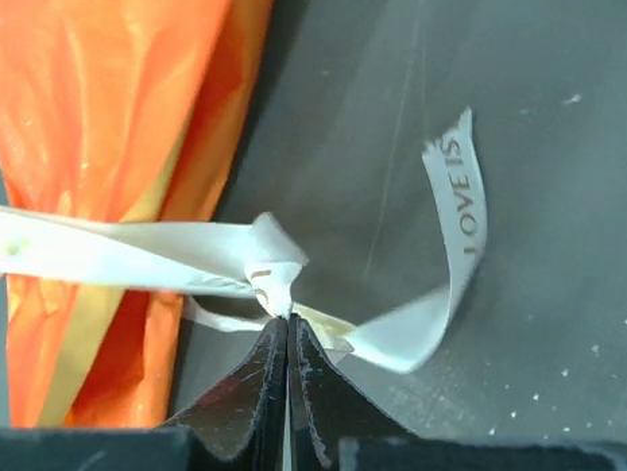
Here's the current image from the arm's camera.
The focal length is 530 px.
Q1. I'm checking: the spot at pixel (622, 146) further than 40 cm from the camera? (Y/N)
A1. N

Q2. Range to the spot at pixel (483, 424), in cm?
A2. 22.2

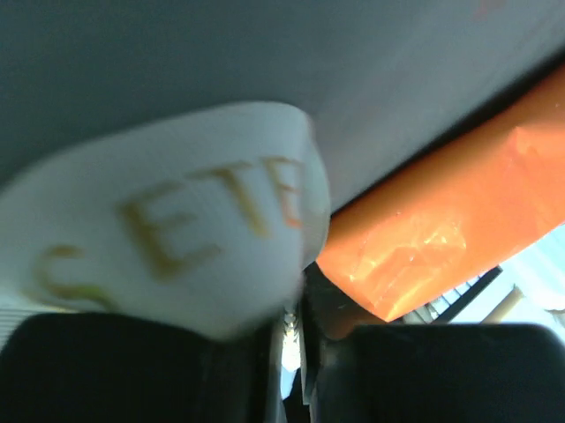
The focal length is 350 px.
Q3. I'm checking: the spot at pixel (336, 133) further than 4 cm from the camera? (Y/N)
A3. Y

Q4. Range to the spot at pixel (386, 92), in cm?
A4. 7.8

